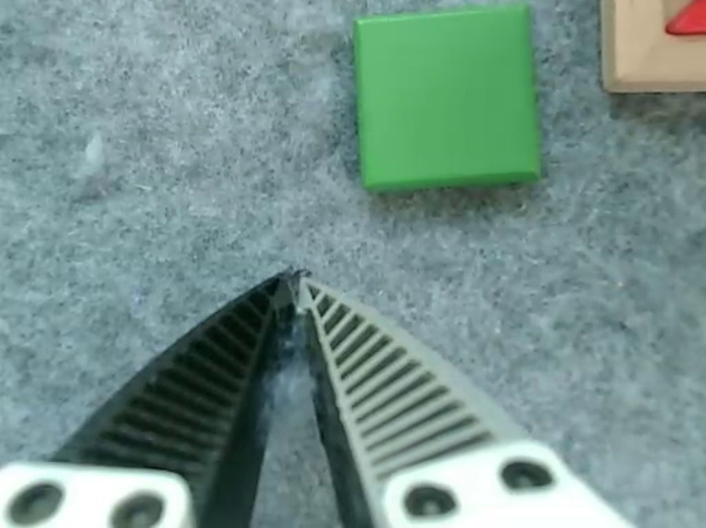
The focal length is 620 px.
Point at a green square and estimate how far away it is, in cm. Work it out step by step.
Position in the image: (447, 96)
Endpoints: (356, 102), (536, 91)
Size in pixels = √((536 − 356)² + (102 − 91)²) = 180 px
Real size ≈ 3.5 cm
Depth = focal length × real size / size in pixels = 620 × 3.5 / 180 = 12.1 cm
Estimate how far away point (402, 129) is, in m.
0.123
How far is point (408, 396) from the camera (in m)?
0.090
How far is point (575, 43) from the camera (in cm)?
12.9
